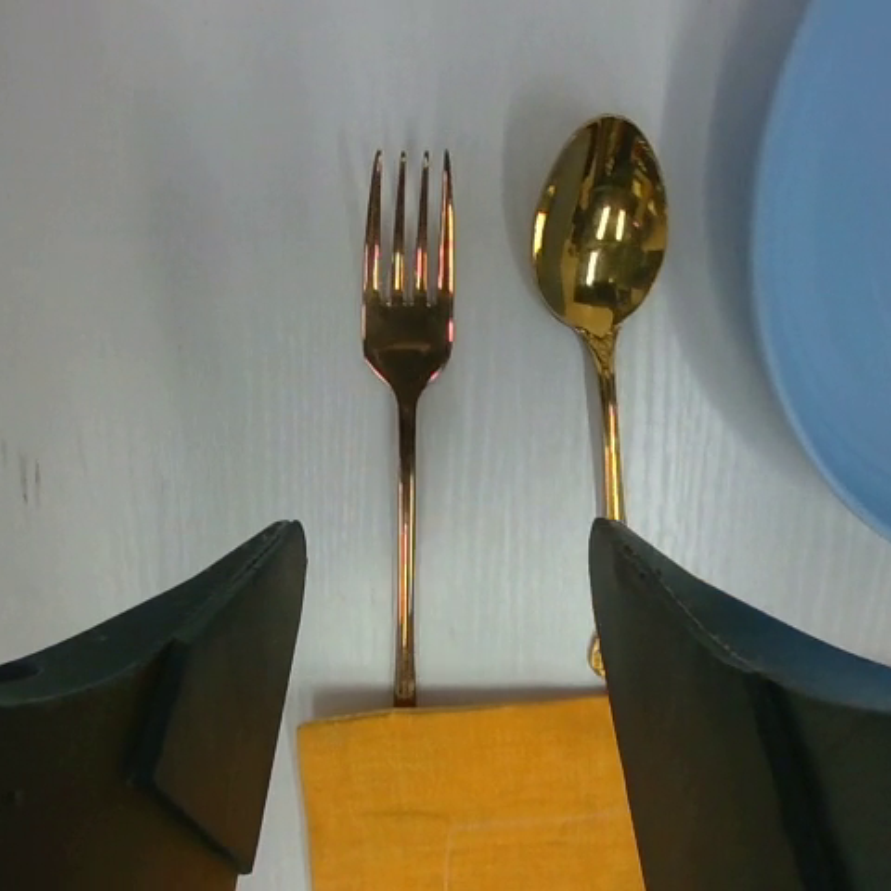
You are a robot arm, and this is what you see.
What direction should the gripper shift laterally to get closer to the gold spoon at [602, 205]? right
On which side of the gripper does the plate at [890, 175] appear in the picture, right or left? right
